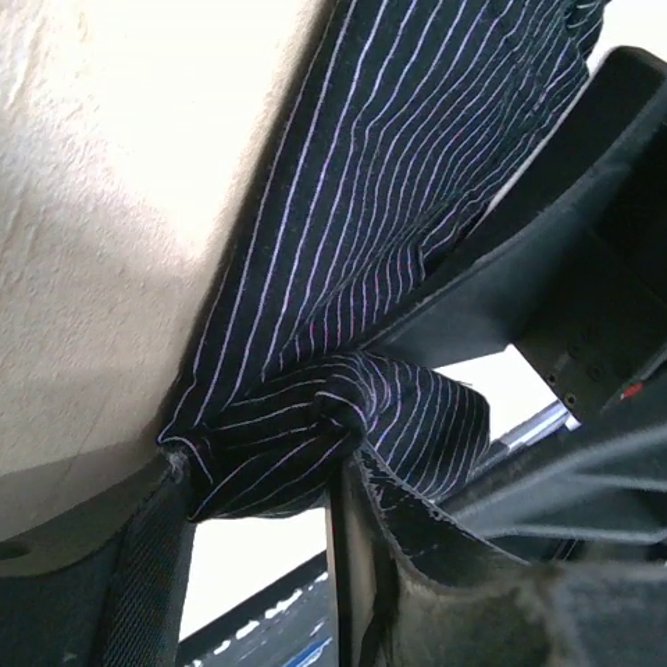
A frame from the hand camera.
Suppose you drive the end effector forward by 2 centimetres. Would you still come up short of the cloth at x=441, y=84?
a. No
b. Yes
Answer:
b
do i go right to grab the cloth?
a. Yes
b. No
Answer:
a
